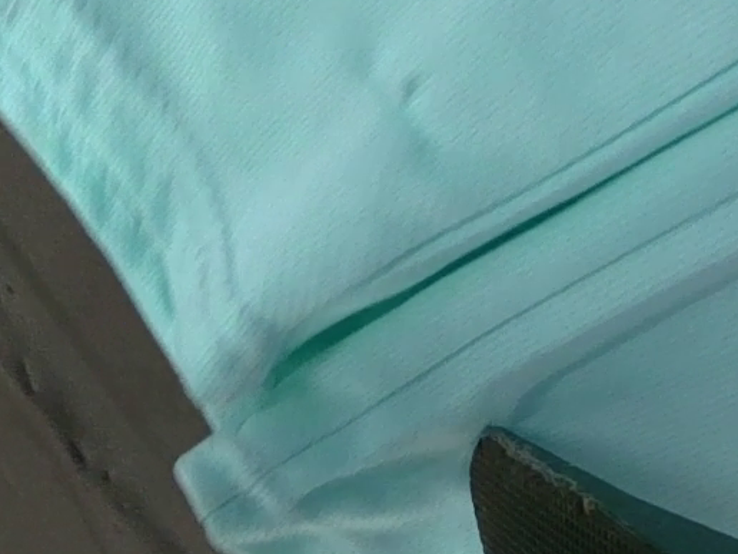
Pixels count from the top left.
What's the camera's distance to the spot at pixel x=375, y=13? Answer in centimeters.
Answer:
13.9 centimeters.
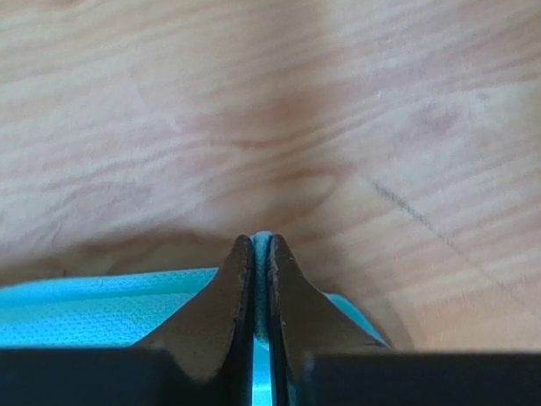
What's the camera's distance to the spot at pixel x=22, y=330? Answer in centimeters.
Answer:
15.9 centimeters.
